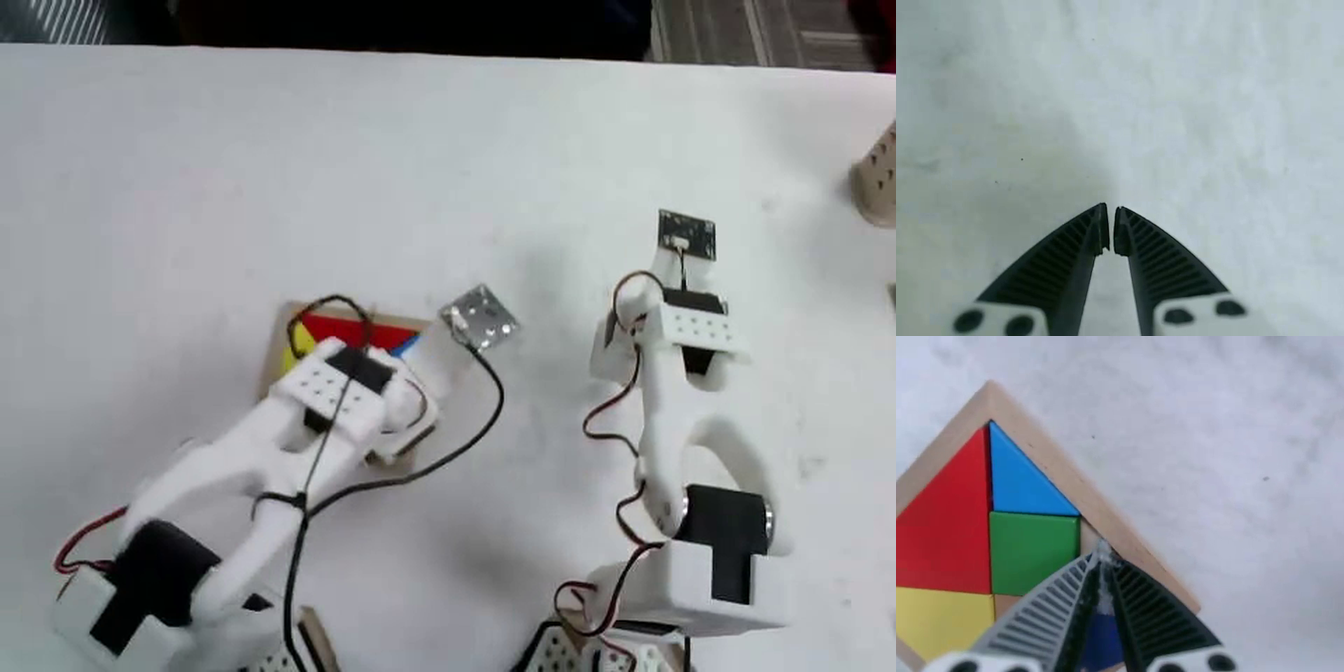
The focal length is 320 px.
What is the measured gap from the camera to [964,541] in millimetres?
127

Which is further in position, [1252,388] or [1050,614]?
[1252,388]

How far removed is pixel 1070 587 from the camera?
0.10 metres

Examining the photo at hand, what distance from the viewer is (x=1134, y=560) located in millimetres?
123

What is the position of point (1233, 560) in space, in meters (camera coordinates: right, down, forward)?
(0.046, 0.022, 0.128)

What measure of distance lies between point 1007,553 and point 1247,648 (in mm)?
108

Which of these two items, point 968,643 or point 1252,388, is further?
point 968,643

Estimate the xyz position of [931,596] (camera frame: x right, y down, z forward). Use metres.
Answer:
(-0.080, 0.039, 0.134)

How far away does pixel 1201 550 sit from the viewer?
0.13 m

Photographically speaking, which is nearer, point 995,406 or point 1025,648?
point 1025,648

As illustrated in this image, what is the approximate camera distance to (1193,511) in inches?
4.93

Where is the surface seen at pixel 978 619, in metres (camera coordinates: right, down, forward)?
(-0.060, 0.048, 0.135)

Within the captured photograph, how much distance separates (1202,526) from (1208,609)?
0.04 meters

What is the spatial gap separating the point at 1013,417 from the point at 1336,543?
132 millimetres

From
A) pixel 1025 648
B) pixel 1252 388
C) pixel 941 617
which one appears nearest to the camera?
pixel 1025 648

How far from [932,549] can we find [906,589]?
23 mm

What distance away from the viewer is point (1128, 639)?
0.09m

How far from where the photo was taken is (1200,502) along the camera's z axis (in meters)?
0.12

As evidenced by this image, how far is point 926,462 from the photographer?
0.403 ft

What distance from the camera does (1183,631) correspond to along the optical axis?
8.7 centimetres

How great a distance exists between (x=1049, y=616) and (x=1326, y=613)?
112mm

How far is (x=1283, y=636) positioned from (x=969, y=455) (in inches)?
5.75

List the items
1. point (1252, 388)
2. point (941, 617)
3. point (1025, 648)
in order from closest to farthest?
point (1025, 648)
point (1252, 388)
point (941, 617)
